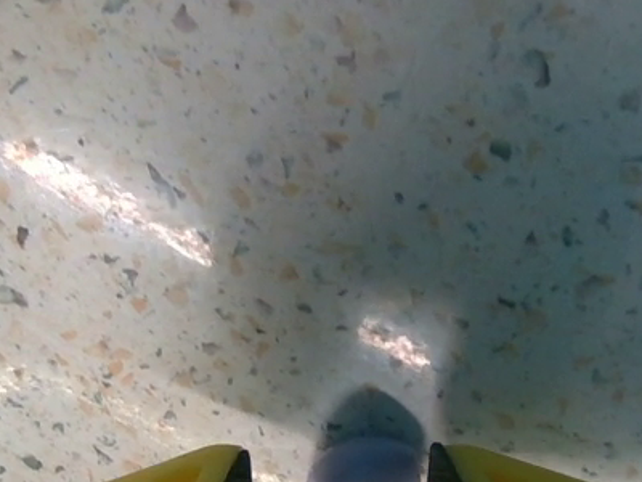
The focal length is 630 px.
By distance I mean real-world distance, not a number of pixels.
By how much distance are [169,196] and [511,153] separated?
47mm

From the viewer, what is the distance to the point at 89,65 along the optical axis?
8.3 centimetres

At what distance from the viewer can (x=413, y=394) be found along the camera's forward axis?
96 millimetres

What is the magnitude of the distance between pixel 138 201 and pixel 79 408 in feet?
0.141

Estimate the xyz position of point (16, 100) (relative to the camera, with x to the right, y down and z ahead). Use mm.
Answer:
(-42, -19, 87)

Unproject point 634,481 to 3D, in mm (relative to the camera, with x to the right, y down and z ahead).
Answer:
(49, 37, 96)

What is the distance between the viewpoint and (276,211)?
87 millimetres

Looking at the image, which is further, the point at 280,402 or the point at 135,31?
the point at 280,402

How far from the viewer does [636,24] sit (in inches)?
2.73

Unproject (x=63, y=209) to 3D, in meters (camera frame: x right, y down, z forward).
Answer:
(-0.038, -0.005, 0.093)

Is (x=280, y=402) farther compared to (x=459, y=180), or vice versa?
(x=280, y=402)

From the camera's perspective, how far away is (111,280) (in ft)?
0.317

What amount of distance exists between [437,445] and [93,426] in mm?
61

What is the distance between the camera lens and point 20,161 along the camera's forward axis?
0.297 ft

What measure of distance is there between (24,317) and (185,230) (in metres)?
0.034

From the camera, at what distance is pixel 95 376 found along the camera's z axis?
0.106 meters

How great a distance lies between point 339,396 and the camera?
9.9cm

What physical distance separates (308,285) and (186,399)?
0.031 m

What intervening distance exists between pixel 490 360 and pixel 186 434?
0.053 m

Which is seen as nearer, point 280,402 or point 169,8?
point 169,8

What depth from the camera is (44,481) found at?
0.391 feet
